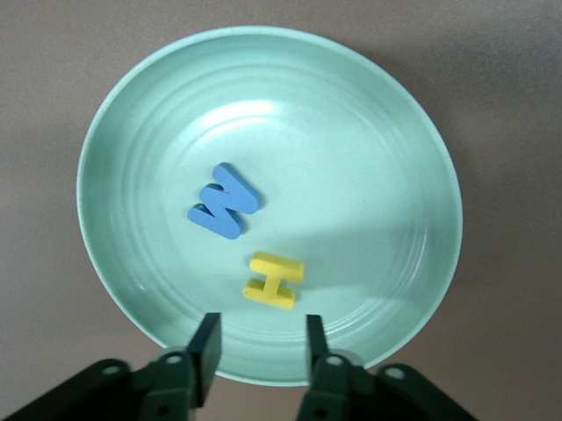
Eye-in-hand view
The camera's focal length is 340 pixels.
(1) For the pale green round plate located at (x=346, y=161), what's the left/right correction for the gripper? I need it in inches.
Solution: Right 1.7 inches
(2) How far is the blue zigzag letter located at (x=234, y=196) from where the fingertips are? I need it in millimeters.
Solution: Around 76 millimeters
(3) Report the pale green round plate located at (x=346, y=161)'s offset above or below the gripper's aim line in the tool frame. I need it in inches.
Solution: Up 3.5 inches
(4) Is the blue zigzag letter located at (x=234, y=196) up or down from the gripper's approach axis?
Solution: Up
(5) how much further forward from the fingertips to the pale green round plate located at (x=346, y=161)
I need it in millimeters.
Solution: Around 20 millimeters
